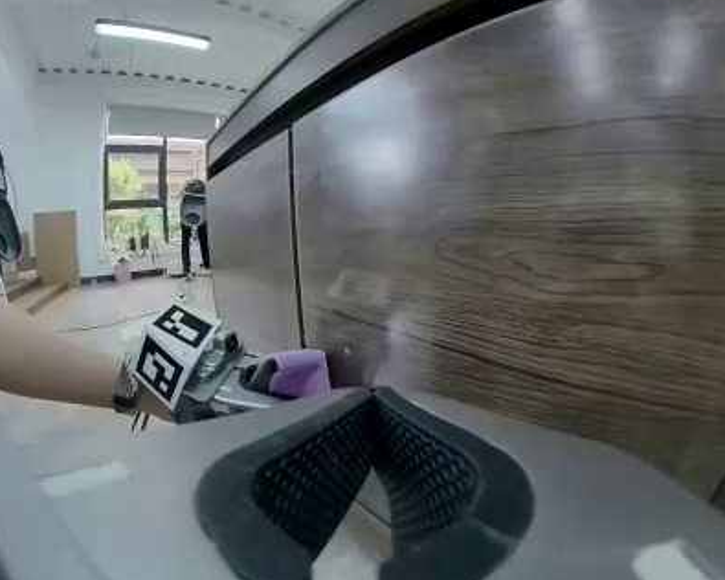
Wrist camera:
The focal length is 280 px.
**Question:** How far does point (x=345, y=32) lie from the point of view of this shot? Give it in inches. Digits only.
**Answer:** 7.0

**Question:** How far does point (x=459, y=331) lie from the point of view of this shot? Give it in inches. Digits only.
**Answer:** 6.7

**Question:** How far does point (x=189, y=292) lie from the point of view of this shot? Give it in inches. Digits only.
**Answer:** 99.8

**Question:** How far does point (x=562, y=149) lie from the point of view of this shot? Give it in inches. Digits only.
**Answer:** 4.1

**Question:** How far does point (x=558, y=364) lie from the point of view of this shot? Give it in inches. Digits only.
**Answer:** 5.0

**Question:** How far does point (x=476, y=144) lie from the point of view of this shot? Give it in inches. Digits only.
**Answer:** 5.3

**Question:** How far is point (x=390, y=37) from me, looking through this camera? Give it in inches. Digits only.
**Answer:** 6.0

